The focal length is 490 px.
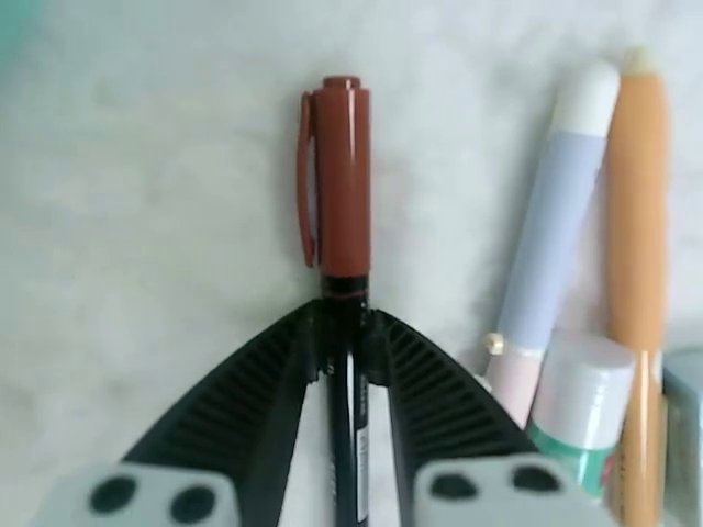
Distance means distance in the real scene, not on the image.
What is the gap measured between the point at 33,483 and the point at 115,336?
0.168 ft

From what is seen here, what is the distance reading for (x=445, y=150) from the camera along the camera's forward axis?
117mm

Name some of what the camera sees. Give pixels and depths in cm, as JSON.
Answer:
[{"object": "lilac pen", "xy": [549, 231], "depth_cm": 11.5}, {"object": "orange pen", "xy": [637, 220], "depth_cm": 11.7}, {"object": "brown pen", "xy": [335, 176], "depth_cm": 11.1}]

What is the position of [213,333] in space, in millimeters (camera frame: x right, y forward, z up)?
(-37, 124, -18)

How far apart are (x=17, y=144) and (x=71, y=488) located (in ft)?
0.26

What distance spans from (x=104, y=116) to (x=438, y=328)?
0.09 meters

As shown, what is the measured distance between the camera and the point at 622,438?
0.14 m

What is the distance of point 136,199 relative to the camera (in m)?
0.11

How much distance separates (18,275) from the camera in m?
0.12

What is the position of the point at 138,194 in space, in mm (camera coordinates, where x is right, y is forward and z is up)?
(-51, 114, 16)

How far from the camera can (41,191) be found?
4.46 inches

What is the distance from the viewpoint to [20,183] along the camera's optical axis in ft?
0.37

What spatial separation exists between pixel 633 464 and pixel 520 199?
0.259 ft

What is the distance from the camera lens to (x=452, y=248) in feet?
0.40

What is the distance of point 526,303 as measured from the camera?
0.12 metres
